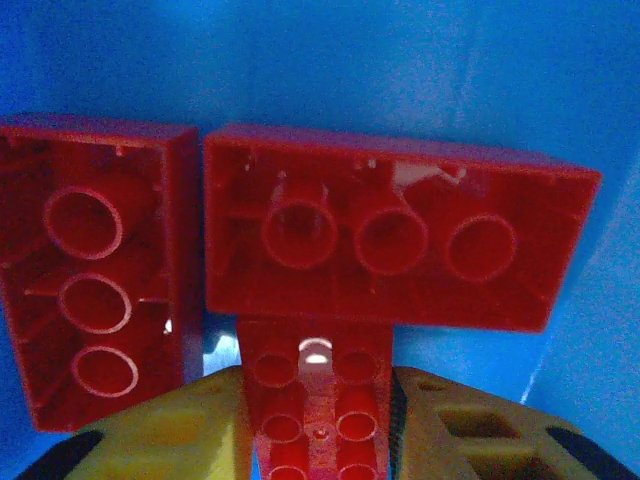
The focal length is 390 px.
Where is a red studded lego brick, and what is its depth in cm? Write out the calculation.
Pixel: (332, 227)
Endpoints: (206, 215), (574, 246)
Apparent size = √((574 - 206)² + (246 - 215)²) = 369 px
Actual size ≈ 6.4 cm
Distance from the camera = focal length × actual size / apparent size = 390 × 6.4 / 369 = 6.8 cm
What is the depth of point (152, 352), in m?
0.088
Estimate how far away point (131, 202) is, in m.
0.072
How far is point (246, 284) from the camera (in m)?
0.076
